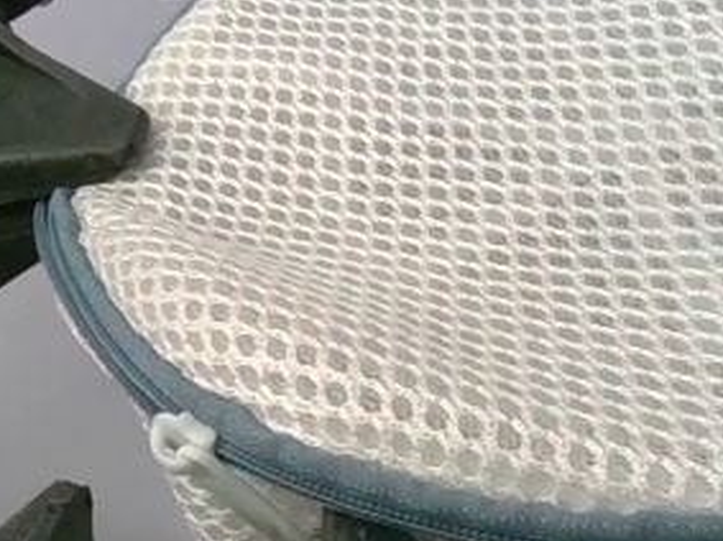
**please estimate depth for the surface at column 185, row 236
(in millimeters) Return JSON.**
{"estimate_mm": 161}

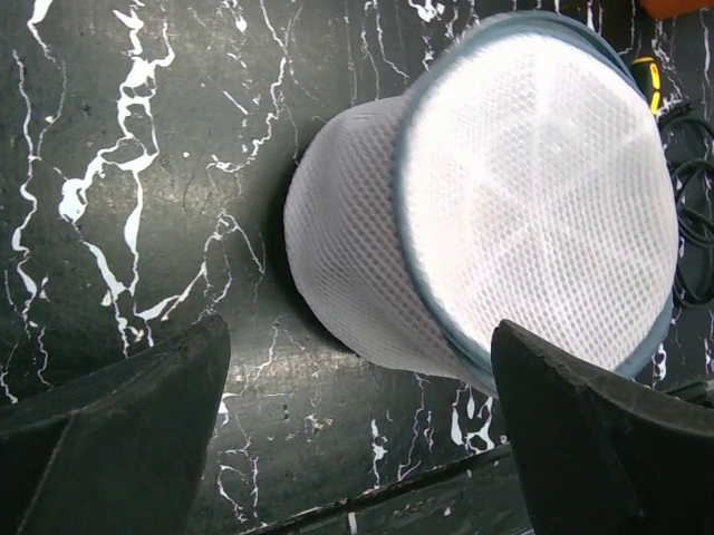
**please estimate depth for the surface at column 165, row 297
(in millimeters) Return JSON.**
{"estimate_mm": 248}

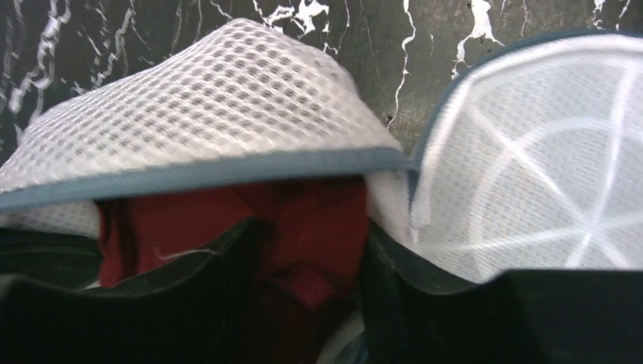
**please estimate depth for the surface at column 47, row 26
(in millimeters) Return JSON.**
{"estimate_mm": 264}

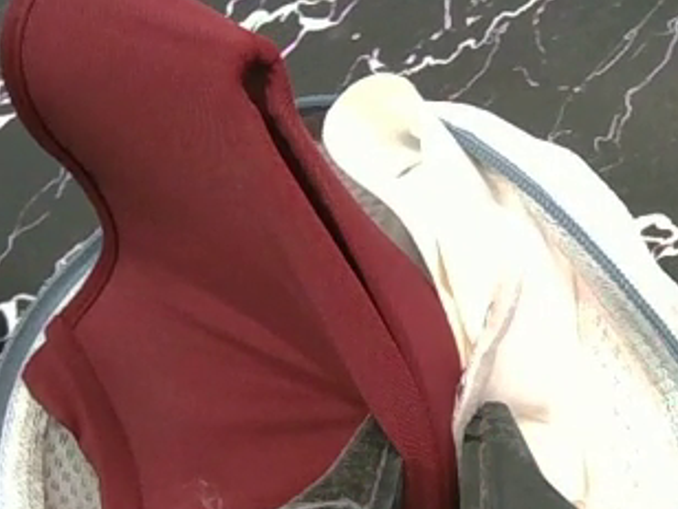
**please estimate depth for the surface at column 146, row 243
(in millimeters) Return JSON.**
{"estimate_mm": 166}

